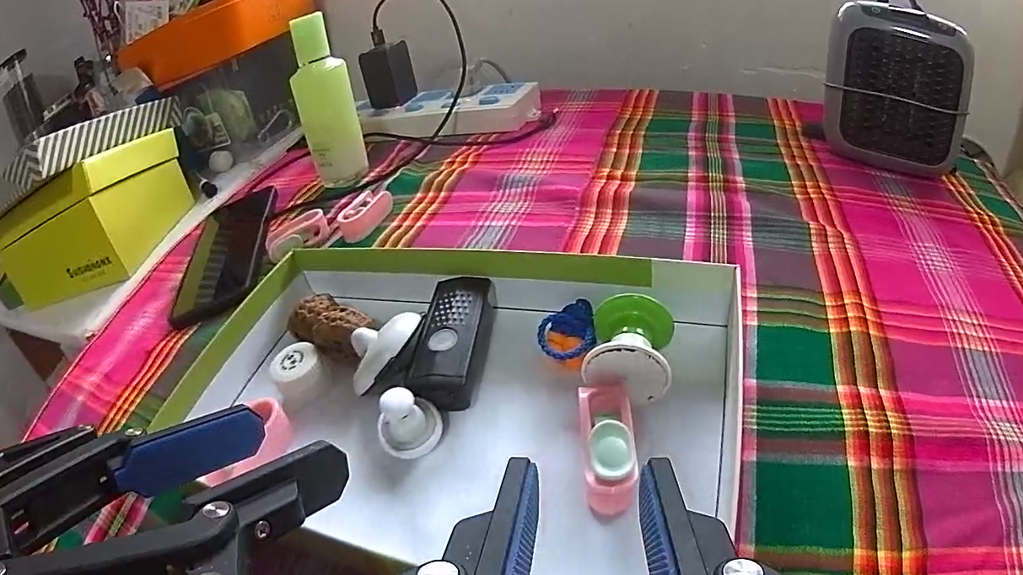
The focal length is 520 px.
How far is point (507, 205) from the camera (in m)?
0.334
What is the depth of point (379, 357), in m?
0.202
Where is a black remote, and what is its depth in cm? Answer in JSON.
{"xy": [444, 370], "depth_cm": 19.9}
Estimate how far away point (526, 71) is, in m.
0.575
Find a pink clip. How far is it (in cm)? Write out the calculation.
Position in the image: (603, 409)
Endpoints: (604, 385), (615, 514)
Apparent size = √((615 − 604)² + (514 − 385)²) = 129 px
Actual size ≈ 4.6 cm
Depth = focal length × actual size / apparent size = 520 × 4.6 / 129 = 18.5 cm
